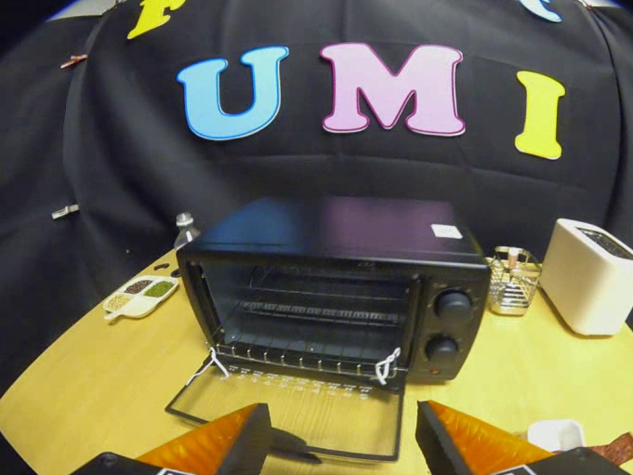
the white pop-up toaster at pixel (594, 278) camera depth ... 31.6 centimetres.
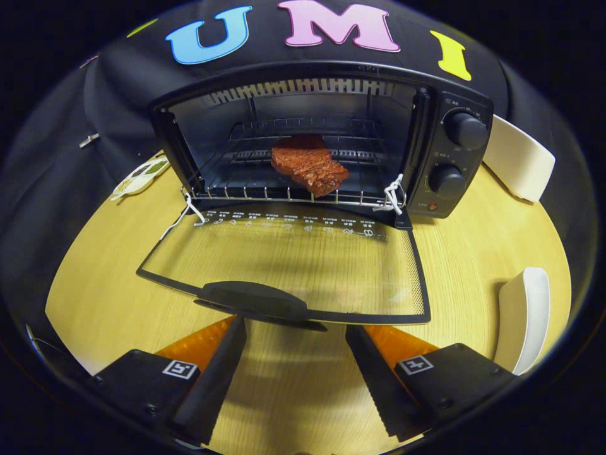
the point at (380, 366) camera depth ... 7.3 centimetres.
